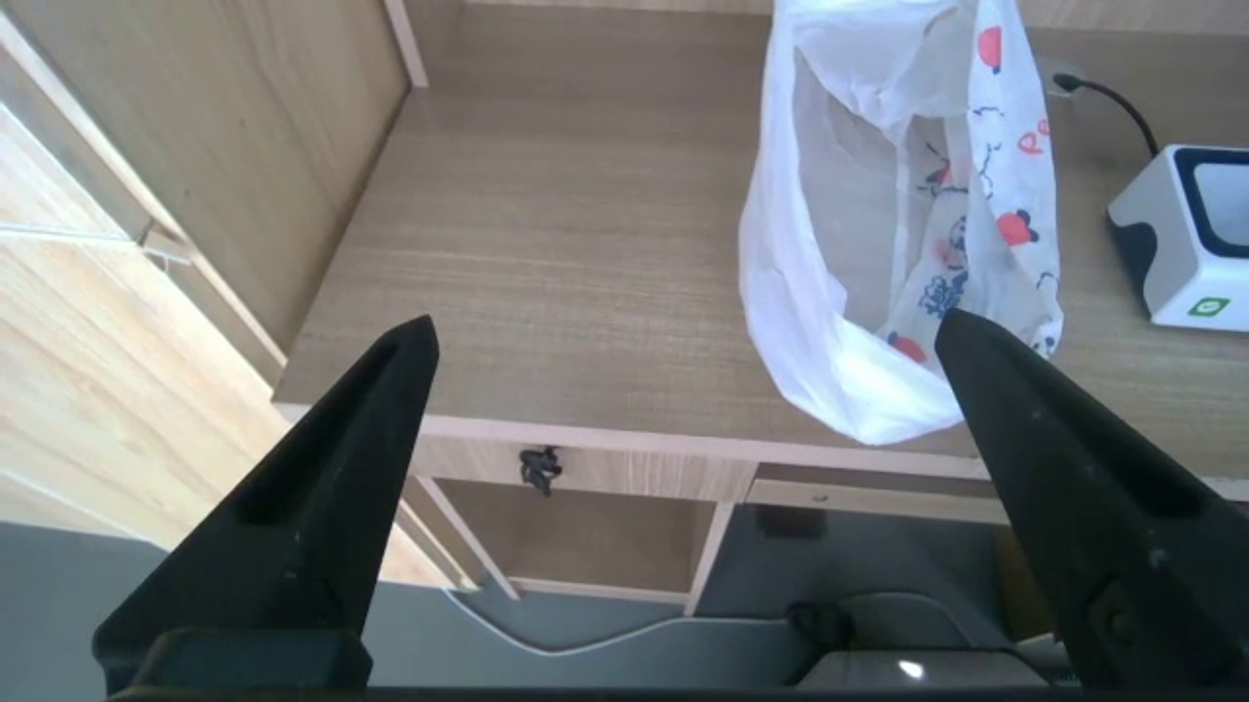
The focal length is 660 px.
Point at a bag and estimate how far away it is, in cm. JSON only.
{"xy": [898, 234], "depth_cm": 46.4}
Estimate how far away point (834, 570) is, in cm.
102.1
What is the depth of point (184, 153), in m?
0.337
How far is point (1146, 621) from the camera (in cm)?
7.5
